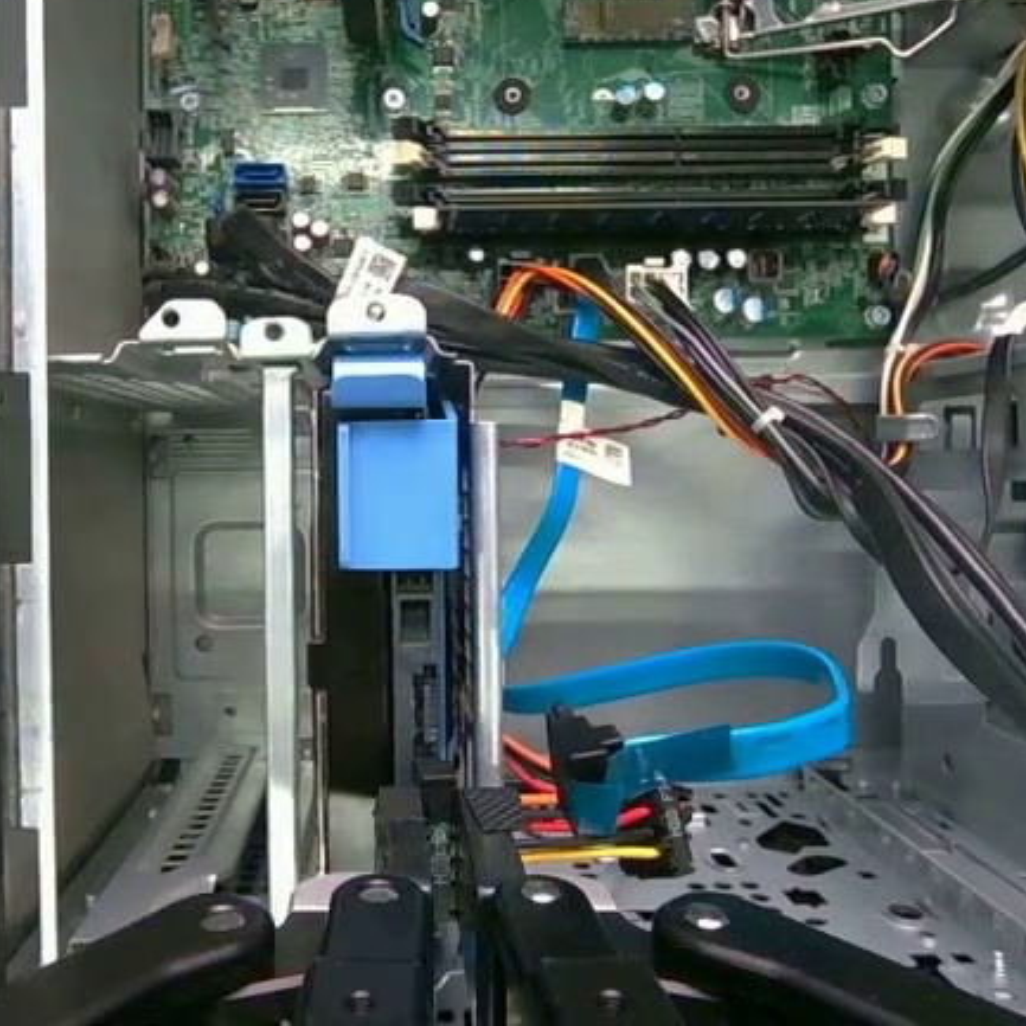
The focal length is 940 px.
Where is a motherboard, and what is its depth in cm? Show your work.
Location: (475, 79)
Endpoints: (145, 116), (892, 116)
Size in pixels = 892 - 145 = 747 px
True size: about 24.1 cm
Depth = focal length * true size / size in pixels = 940 * 24.1 / 747 = 30.3 cm
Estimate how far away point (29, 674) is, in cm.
15.6
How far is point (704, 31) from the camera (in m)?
0.303
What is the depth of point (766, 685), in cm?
32.0
